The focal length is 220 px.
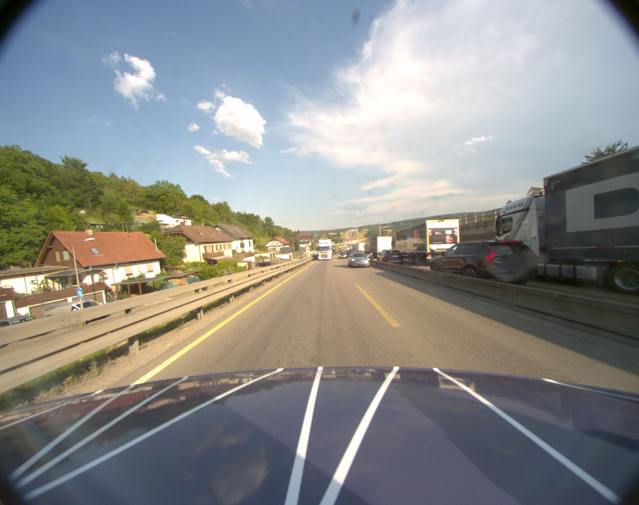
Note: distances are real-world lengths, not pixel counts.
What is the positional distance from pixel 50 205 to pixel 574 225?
62.6 m

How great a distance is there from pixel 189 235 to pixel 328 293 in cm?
4243

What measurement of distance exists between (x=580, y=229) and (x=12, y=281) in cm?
4433

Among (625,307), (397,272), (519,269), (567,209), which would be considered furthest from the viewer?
(397,272)

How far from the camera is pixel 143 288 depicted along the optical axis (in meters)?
30.4

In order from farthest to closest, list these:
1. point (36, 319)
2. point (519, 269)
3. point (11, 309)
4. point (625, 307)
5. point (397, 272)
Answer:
point (11, 309) > point (36, 319) > point (397, 272) > point (519, 269) > point (625, 307)

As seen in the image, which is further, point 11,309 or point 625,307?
point 11,309

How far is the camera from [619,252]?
253 inches

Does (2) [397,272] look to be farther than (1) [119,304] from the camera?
No

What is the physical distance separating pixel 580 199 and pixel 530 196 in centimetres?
209

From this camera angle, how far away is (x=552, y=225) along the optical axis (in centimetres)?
823

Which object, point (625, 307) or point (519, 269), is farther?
point (519, 269)

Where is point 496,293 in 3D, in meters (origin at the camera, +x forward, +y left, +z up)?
(6.29, -4.91, -1.06)

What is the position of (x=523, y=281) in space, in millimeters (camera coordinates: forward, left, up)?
(7210, -6519, -843)

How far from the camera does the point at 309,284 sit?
1162 cm

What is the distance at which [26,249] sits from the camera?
2990 cm

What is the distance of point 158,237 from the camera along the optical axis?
3850 centimetres

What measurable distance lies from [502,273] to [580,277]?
8.54 ft

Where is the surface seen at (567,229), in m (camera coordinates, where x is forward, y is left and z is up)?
(7.74, -8.52, 0.88)

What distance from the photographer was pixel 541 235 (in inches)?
354

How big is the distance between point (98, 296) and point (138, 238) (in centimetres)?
1222

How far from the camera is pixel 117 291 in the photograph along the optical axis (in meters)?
28.8

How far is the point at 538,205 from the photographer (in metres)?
9.03
